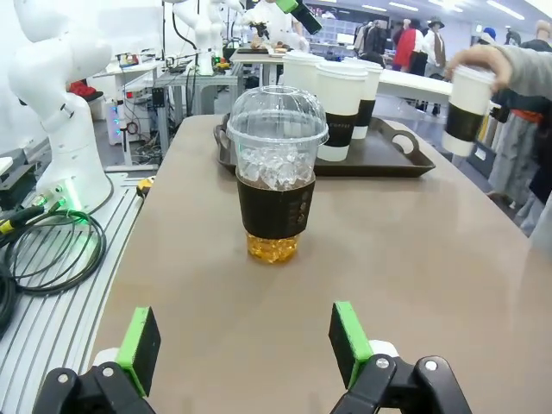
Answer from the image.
Question: What distance separates the surface at [410, 24] from the surface at [457, 194] in metres?
Answer: Around 6.27 m, point to point.

Question: Which one is closer to the lens, the surface at [347, 154] or the surface at [182, 40], in this image?
Answer: That's the surface at [347, 154].

Question: Please tell me the depth of the surface at [375, 28] as seen from the camera. Measure in metres.
Answer: The surface at [375, 28] sits about 5.51 m away.

Question: how far away is the surface at [114, 28] from the camera in this shot
Measure in metres.
Answer: The surface at [114, 28] sits about 1.66 m away.

Question: Can you tell how far the surface at [457, 194] is from the camera in metres?
Answer: It's 0.49 m away.

Question: does the camera sit more than 2 m from the surface at [410, 24]
True or false?
Answer: true

Question: Checking: how far is the surface at [34, 326] from my camera right now in metres?
Answer: Depth: 0.37 m.

